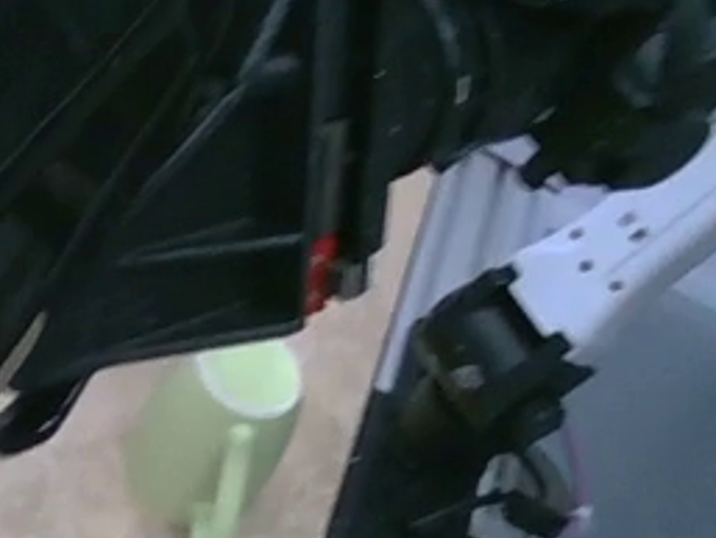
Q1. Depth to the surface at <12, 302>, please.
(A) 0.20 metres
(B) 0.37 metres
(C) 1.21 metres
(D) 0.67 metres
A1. A

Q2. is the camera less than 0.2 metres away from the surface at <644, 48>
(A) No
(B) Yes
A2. A

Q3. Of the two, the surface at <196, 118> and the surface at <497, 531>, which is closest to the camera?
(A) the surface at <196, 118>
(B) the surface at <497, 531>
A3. A

